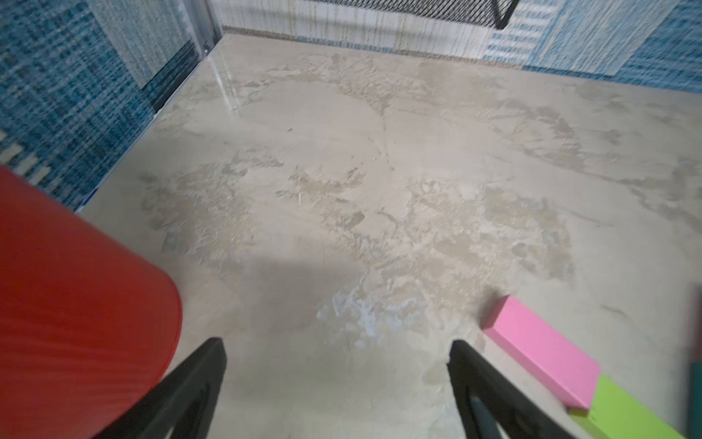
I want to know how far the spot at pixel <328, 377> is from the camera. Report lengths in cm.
Maybe 15.2 centimeters.
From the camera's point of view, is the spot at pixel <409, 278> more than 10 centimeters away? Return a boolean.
true
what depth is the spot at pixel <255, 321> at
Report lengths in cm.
About 16.6 centimeters.
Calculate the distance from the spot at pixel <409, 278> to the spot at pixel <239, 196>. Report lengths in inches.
Straight line: 6.2 inches.
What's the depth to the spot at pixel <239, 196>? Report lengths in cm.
Depth: 21.7 centimeters.
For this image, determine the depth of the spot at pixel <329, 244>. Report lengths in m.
0.197 meters, roughly.
